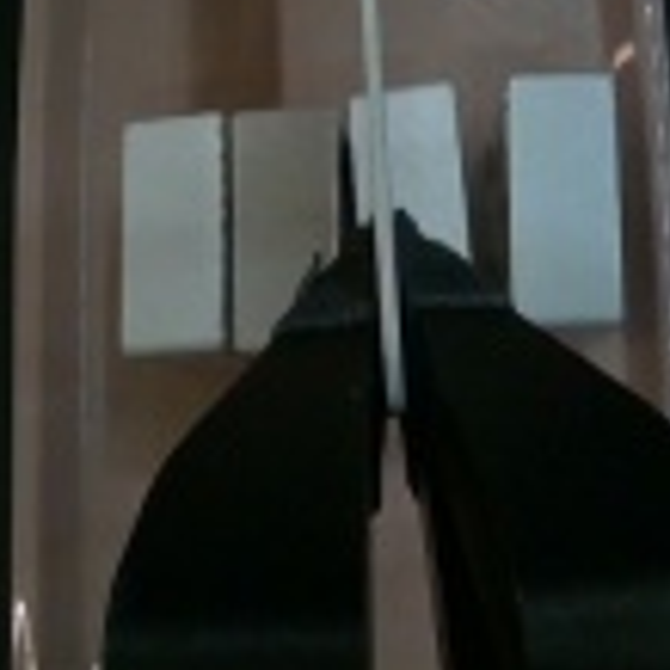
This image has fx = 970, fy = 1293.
**Taking depth into account, what's the distance between the spot at (414, 9) and the spot at (58, 169) in centimetres? Round it.**
approx. 10 cm

**the depth at the spot at (212, 33) in centimetres? Round it.**
approx. 25 cm

**how far away is the spot at (414, 9) from the camera in this shot
Use centimetres. Round it.**
approx. 24 cm

